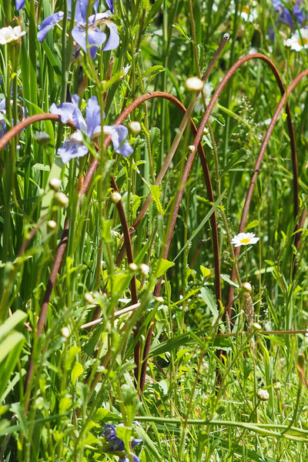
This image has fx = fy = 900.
the blue iris flower at x=88, y=128 grasp width: 0.1 m.
front-most of the purple flower petal at x=92, y=115, the white daisy flower at x=244, y=239: The purple flower petal.
